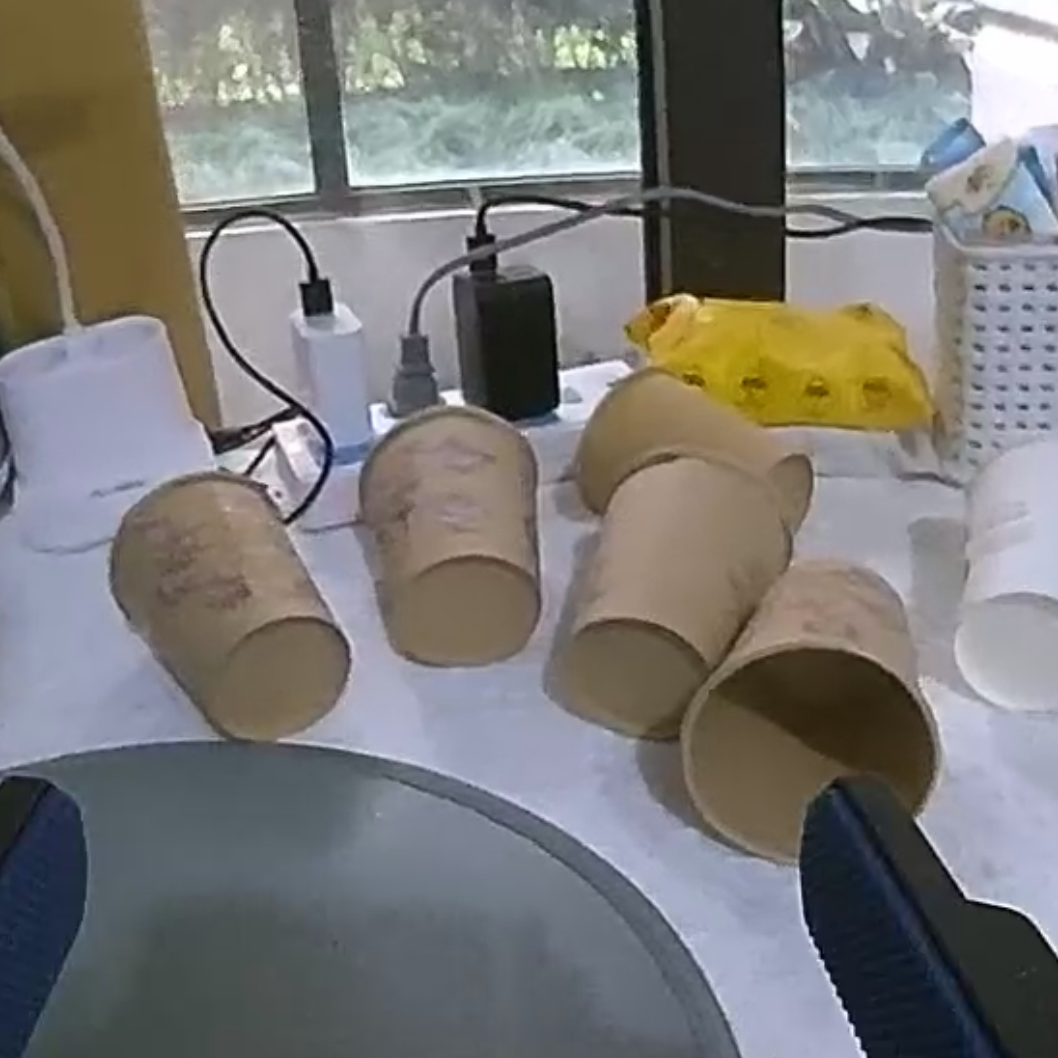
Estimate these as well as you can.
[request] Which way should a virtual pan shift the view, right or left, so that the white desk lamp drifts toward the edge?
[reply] Right.
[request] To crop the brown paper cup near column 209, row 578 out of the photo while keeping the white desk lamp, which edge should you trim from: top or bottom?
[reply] Bottom.
